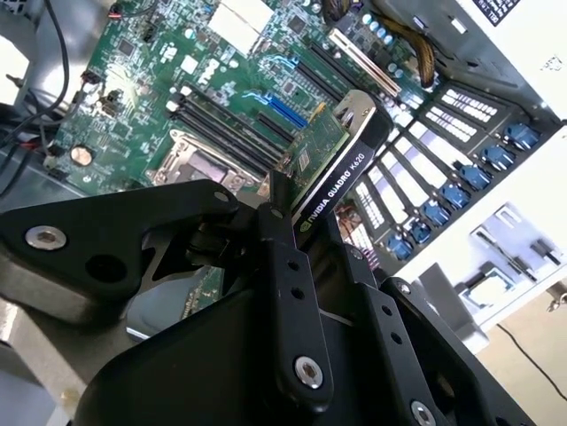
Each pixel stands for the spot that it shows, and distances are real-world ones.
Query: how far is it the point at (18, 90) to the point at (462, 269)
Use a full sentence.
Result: The Euclidean distance from the point at (18, 90) to the point at (462, 269) measures 531 mm.
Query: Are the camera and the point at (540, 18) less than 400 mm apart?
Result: Yes
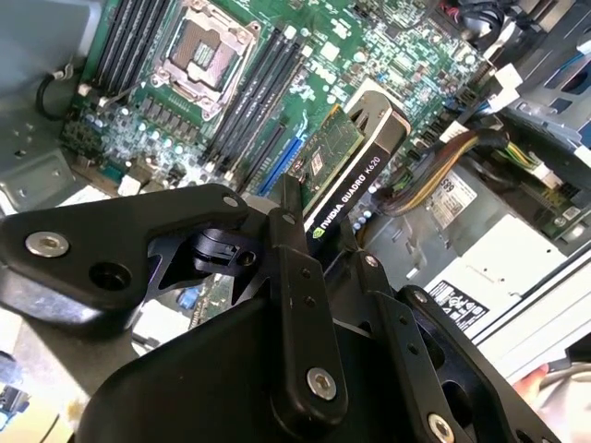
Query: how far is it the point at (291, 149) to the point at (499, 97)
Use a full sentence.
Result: The Euclidean distance from the point at (291, 149) to the point at (499, 97) measures 187 mm.
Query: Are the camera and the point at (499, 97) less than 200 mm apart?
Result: No
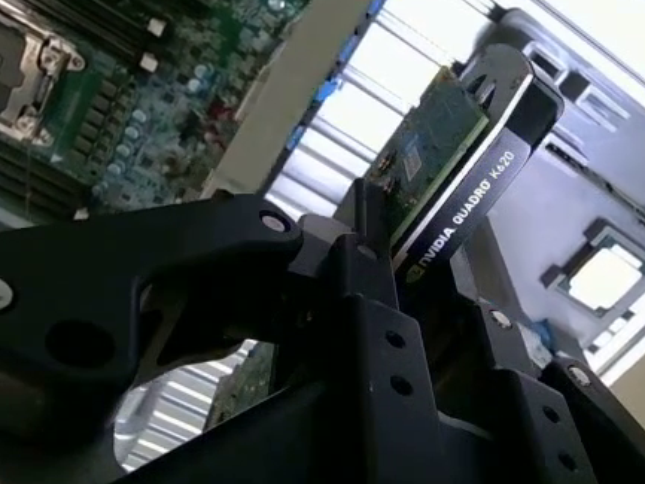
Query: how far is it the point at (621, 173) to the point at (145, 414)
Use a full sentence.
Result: The Euclidean distance from the point at (621, 173) to the point at (145, 414) measures 331 mm.
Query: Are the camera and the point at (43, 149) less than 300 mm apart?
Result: No
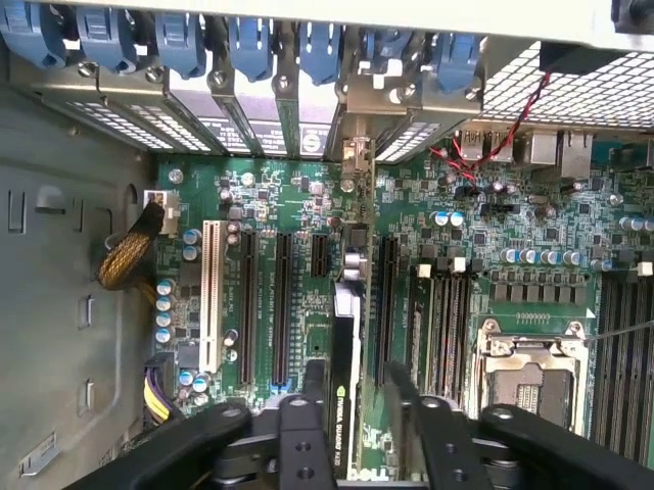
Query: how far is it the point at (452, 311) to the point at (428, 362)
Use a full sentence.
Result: The Euclidean distance from the point at (452, 311) to the point at (428, 362) measures 34 mm.
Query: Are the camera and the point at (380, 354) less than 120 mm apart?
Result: No
